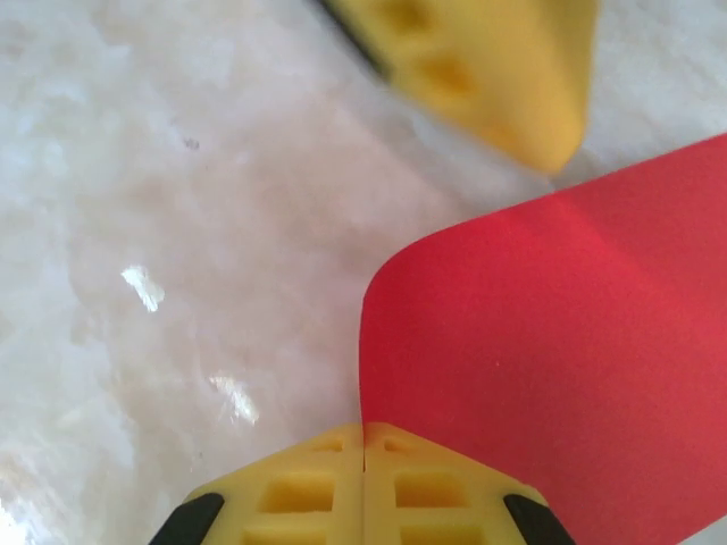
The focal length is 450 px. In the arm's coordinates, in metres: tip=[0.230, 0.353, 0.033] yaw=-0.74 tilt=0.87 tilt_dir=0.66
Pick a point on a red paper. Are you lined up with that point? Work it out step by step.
Red paper: pixel (543, 337)
Spot straight below the gripper: (346, 450)
Offset right in the picture ≈ 0.061 m
Offset up in the picture ≈ 0.033 m
Picture right, in the arm's axes = (cos(yaw), sin(yaw)) = (cos(-0.74), sin(-0.74)) = (0.738, -0.674)
Picture up, in the arm's axes = (-sin(yaw), cos(yaw)) = (0.674, 0.738)
Move = offset right * picture right + offset up * picture up = 0.061 * (0.738, -0.674) + 0.033 * (0.674, 0.738) = (0.067, -0.017) m
New position = tip + move = (0.230, 0.353) + (0.067, -0.017) = (0.297, 0.336) m
Length of the move = sqrt(0.067^2 + (-0.017)^2) = 0.069 m
Lined up (within 0.02 m)? 0.069 >= 0.02, so no
